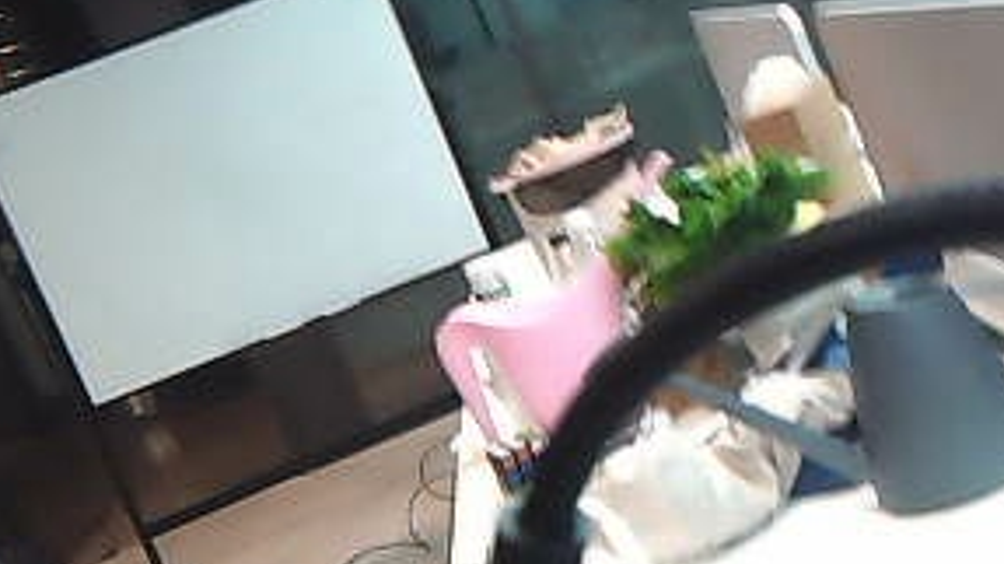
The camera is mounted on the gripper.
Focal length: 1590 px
<question>Would the whiteboard at (225,183) turn out narrow enough for fingers spreading to 50 centimeters? Return JSON.</question>
<answer>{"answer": false}</answer>
<question>If the camera stays put, does the whiteboard at (225,183) need to go right or left to end up horizontally centred? Return JSON.</question>
<answer>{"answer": "right"}</answer>
